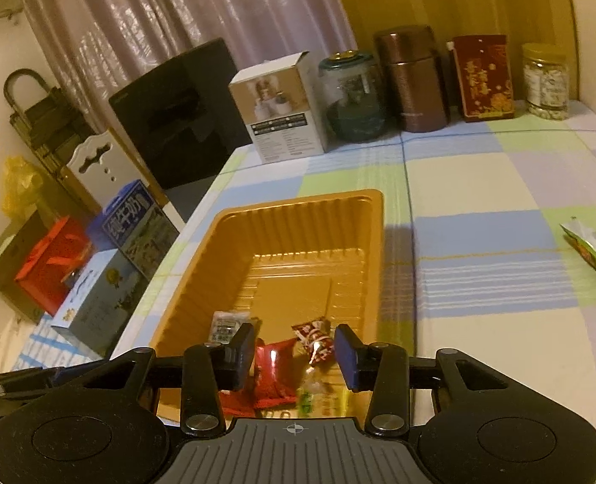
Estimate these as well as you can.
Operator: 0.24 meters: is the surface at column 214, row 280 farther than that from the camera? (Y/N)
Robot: Y
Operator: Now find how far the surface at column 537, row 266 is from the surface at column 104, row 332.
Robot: About 0.892 meters.
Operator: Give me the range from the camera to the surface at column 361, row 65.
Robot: That's 0.484 meters.
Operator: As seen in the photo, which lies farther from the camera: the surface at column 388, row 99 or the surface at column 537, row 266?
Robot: The surface at column 388, row 99 is the farther one.
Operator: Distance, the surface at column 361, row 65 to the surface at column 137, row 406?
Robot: Around 0.568 meters, point to point.
